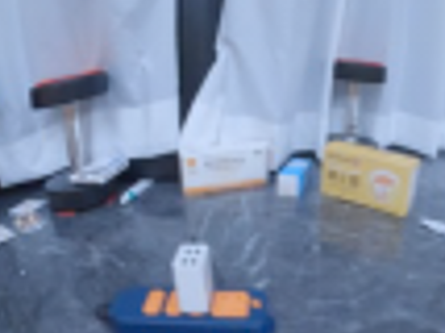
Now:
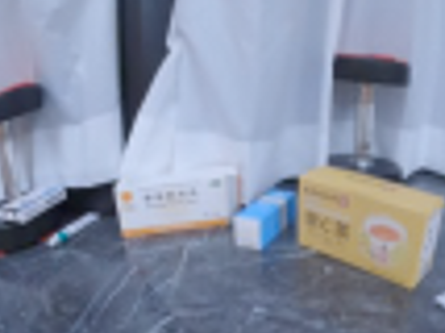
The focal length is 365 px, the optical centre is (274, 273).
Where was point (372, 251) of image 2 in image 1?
[375, 194]
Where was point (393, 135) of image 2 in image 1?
[371, 119]
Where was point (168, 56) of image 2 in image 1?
[218, 57]
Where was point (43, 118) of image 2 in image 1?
[104, 101]
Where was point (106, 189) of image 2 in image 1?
[166, 158]
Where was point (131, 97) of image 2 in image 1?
[185, 87]
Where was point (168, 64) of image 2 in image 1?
[219, 63]
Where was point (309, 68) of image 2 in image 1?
[316, 70]
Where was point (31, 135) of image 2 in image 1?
[89, 115]
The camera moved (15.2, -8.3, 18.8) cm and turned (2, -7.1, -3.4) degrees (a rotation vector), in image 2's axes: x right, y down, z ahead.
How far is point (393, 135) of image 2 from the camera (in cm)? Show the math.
Match in image 1: (371, 119)
Lens distortion: too large to triangulate
Depth ~ 69.4 cm
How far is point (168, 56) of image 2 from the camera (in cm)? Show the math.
Match in image 1: (218, 57)
Lens distortion: too large to triangulate
Depth ~ 46.0 cm
